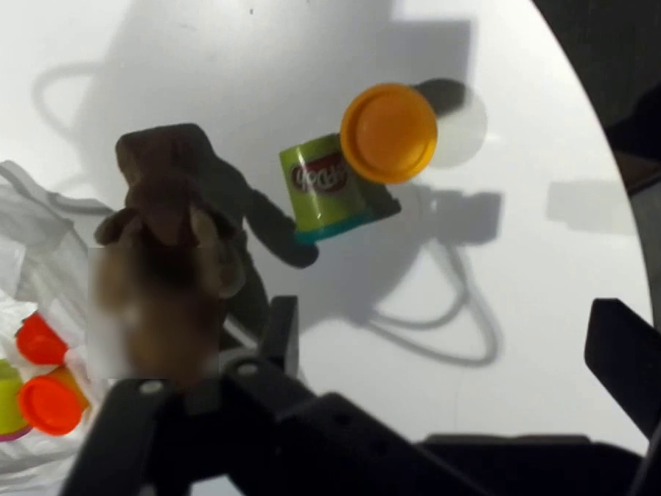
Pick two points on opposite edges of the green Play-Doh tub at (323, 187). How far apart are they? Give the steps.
Real size: about 5.6 cm
Edge pixels: (306, 143), (335, 235)
Size in pixels = sqrt((335 - 306)^2 + (235 - 143)^2) = 96 px
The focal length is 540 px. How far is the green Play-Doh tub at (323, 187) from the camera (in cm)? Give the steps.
Distance from the camera = focal length * real size / size in pixels = 540 * 5.6 / 96 = 31.5 cm
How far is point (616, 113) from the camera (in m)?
1.036
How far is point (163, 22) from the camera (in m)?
0.340
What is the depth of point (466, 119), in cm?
32.3
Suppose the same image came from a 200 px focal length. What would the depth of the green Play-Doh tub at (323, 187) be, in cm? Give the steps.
Distance from the camera = focal length * real size / size in pixels = 200 * 5.6 / 96 = 11.7 cm
